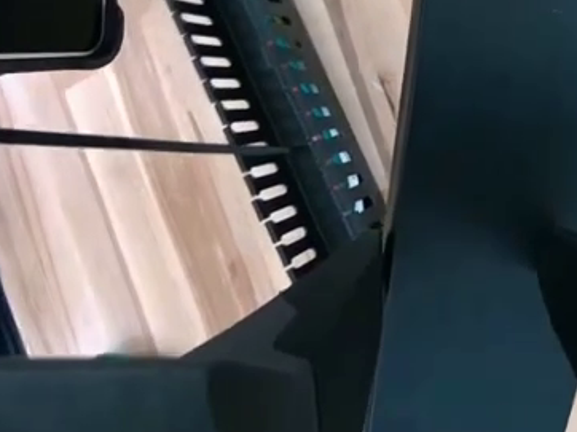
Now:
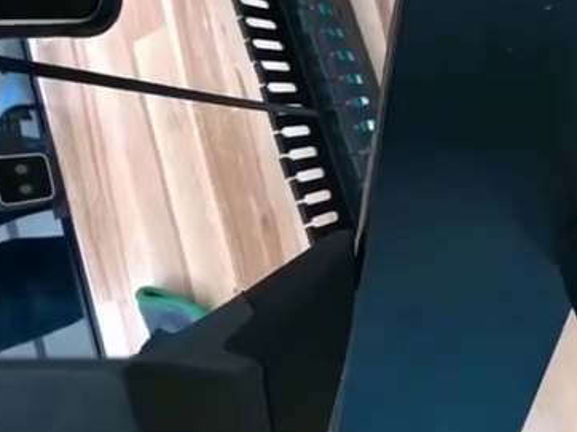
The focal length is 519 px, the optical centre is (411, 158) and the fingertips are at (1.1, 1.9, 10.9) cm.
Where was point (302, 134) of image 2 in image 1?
[270, 173]
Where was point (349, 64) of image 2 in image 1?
[314, 97]
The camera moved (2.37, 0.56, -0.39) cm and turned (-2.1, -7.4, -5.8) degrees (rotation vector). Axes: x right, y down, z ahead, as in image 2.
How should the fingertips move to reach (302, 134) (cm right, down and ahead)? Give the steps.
Same point in image 1: (270, 173)
Lens distortion: small
Without the rotation = (270, 173) rotated by (2.1, 7.4, 5.8) degrees = (340, 143)
Disparity in x = 340 - 302 = 38 px
Pixels from centre = 340 - 411 = -71 px
Depth = (focal length * move right - pixels from centre * move ahead) / disparity = (519 * 2.37 - (-71) * (-0.39)) / 38 = (1230.03 - 27.69) / 38 = 1202.34 / 38 = 31.6 cm
Right of the camera = (x - centre x) * depth / focal length = (302 - 411) * 31.6 / 519 = -6.6 cm
Down from the camera = (y - centre y) * depth / focal length = (134 - 158) * 31.6 / 519 = -1.5 cm
Offset = (right, down, depth) - fingertips = (-6.6, -1.5, 31.6) - (1.1, 1.9, 10.9) = (-7.7, -3.4, 20.7) cm
Between the fingers? no
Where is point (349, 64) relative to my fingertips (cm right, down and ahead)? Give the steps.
Same point in image 1: (314, 97)
Lens distortion: small
Without the rotation = (314, 97) rotated by (2.1, 7.4, 5.8) degrees = (389, 73)
Disparity in x = 389 - 349 = 40 px
Pixels from centre = 389 - 411 = -22 px
Depth = (focal length * move right - pixels from centre * move ahead) / disparity = (519 * 2.37 - (-22) * (-0.39)) / 40 = (1230.03 - 8.58) / 40 = 1221.45 / 40 = 30.5 cm
Right of the camera = (x - centre x) * depth / focal length = (349 - 411) * 30.5 / 519 = -3.6 cm
Down from the camera = (y - centre y) * depth / focal length = (64 - 158) * 30.5 / 519 = -5.5 cm
Offset = (right, down, depth) - fingertips = (-3.6, -5.5, 30.5) - (1.1, 1.9, 10.9) = (-4.7, -7.4, 19.6) cm
Between the fingers? no
